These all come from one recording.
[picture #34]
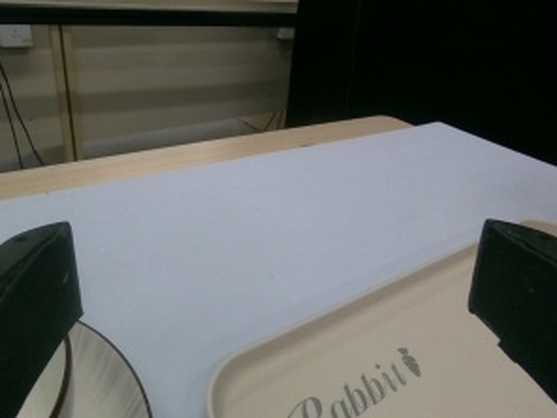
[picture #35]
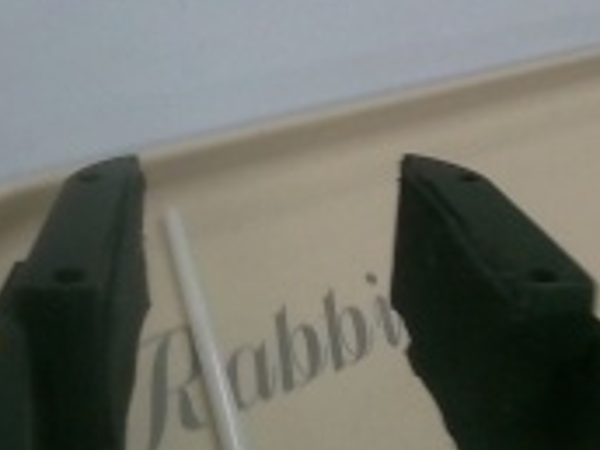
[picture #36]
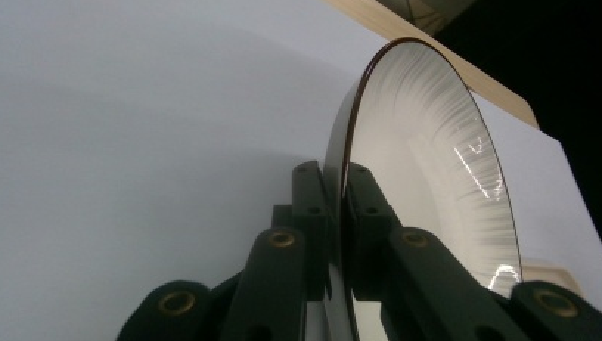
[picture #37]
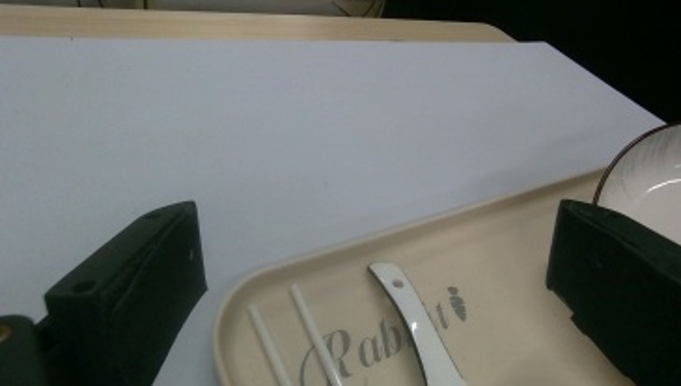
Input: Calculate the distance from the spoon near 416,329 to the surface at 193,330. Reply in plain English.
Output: 9.8 centimeters or so.
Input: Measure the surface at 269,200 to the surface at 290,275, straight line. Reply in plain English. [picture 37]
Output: Around 5.6 centimeters.
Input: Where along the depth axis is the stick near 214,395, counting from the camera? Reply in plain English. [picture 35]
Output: The depth is 15.2 centimeters.
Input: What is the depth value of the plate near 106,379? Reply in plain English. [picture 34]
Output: Estimated at 18.5 centimeters.
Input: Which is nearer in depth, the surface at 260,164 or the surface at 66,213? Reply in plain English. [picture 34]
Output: The surface at 66,213, I think.
